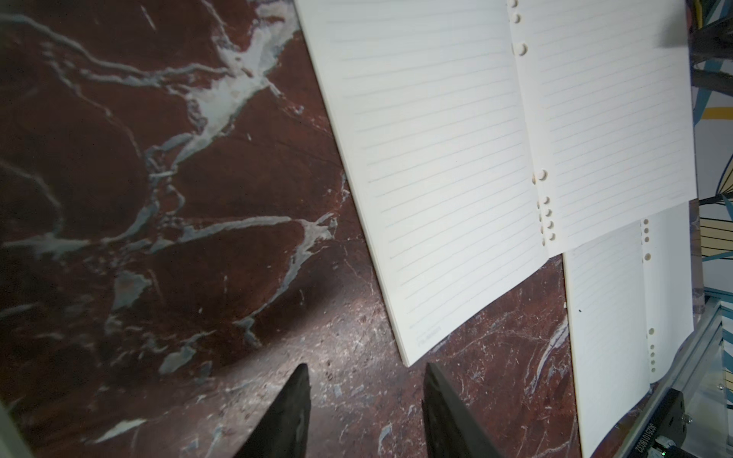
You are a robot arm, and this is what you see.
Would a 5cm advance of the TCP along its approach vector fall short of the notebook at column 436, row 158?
Yes
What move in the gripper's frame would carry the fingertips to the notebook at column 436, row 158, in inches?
1.7 right; 2.1 up; 3.7 forward
